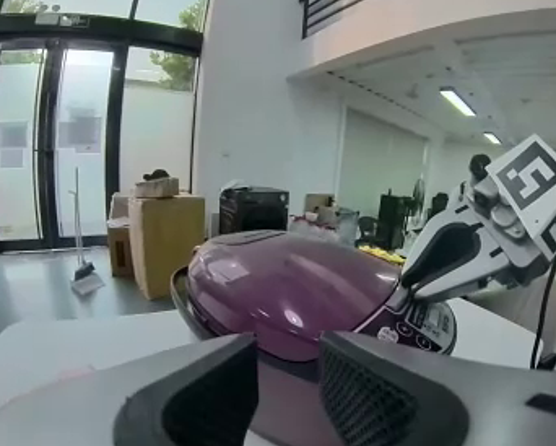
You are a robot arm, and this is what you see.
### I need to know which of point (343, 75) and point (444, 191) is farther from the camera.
Point (444, 191)

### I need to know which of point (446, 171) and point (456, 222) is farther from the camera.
Point (446, 171)

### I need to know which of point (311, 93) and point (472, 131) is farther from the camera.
Point (472, 131)

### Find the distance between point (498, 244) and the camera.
0.19 metres

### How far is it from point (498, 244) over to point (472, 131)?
6.43 metres

